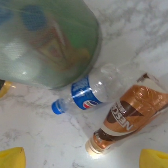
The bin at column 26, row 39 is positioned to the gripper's left.
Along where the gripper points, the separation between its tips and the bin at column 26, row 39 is 14.8 centimetres.
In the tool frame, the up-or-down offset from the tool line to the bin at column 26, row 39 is 5.4 centimetres up.
